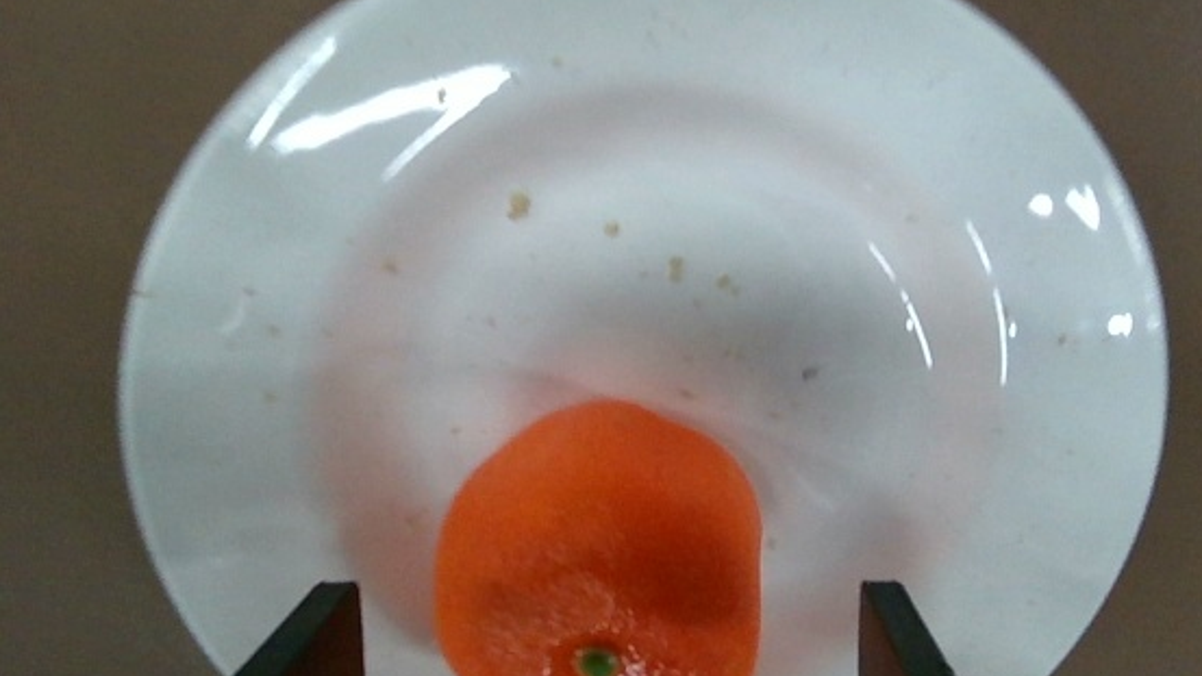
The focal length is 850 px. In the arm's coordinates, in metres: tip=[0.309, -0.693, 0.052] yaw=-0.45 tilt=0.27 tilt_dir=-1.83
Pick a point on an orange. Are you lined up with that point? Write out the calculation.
Orange: pixel (598, 572)
Where the gripper would land: (612, 599)
Error right in the image: about -0.002 m
Error up in the image: about 0.011 m
Image right, in the arm's axes = (cos(yaw), sin(yaw)) = (cos(-0.45), sin(-0.45)) = (0.900, -0.435)
Image up, in the arm's axes = (-sin(yaw), cos(yaw)) = (0.435, 0.900)
Move = error right * image right + error up * image up = -0.002 * (0.900, -0.435) + 0.011 * (0.435, 0.900) = (0.003, 0.011) m
Goal = tip + move = (0.309, -0.693) + (0.003, 0.011) = (0.312, -0.682) m
Length of the move = sqrt(0.003^2 + 0.011^2) = 0.011 m
Lined up (within 0.02 m)? 0.011 < 0.02, so yes
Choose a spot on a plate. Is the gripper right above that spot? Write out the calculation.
Plate: pixel (659, 142)
Where the gripper would land: (612, 599)
Error right in the image: about 0.013 m
Error up in the image: about 0.081 m
Image right, in the arm's axes = (cos(yaw), sin(yaw)) = (cos(-0.45), sin(-0.45)) = (0.900, -0.435)
Image up, in the arm's axes = (-sin(yaw), cos(yaw)) = (0.435, 0.900)
Move = error right * image right + error up * image up = 0.013 * (0.900, -0.435) + 0.081 * (0.435, 0.900) = (0.047, 0.067) m
Goal = tip + move = (0.309, -0.693) + (0.047, 0.067) = (0.356, -0.626) m
Length of the move = sqrt(0.047^2 + 0.067^2) = 0.082 m
Lined up (within 0.02 m)? 0.082 >= 0.02, so no
